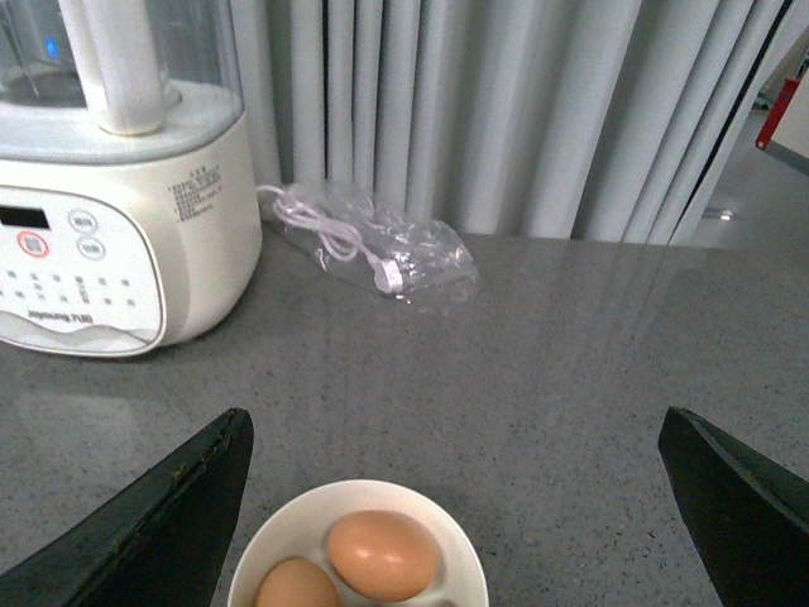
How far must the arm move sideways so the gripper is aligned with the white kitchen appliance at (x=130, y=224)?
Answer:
18.0 cm to the left
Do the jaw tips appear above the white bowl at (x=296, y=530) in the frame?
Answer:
Yes
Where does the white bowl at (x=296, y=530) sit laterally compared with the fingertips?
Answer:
6.4 cm to the left
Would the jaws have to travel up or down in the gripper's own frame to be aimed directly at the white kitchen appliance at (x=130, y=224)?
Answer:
Down
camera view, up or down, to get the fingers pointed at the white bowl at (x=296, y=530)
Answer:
Down
